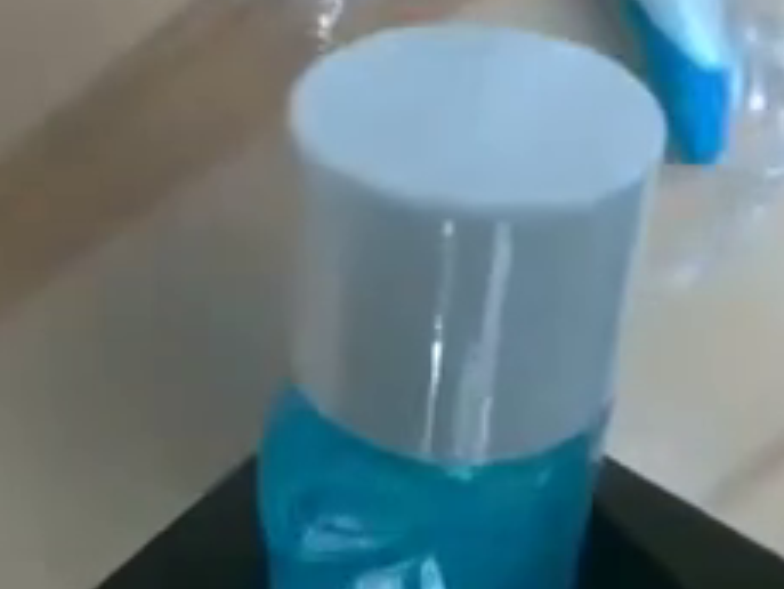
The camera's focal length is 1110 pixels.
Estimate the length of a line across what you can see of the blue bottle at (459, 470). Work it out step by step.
True span ≈ 2.5 cm
Endpoints: (261, 452), (592, 482)
Apparent span = √((592 − 261)² + (482 − 452)²) = 332 px
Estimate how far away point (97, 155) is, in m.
0.101
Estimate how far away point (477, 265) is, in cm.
7.1
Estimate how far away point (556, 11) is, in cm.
10.7
